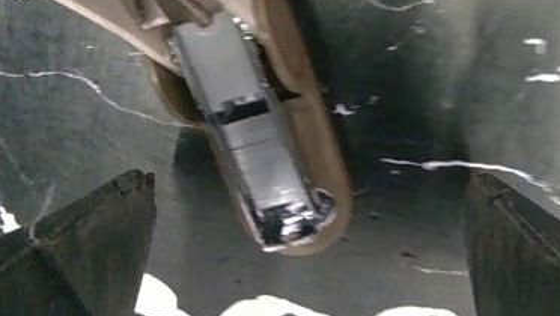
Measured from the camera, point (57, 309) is 4.1 inches away.
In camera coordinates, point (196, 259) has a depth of 6.9 inches.
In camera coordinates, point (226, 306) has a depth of 7.1 inches.
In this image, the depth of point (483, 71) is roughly 5.7 inches.
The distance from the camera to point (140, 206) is 5.8 inches.
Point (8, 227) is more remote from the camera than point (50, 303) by 3.3 inches.
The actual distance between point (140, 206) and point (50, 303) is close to 1.8 inches.
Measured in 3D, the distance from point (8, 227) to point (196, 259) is 2.1 inches.
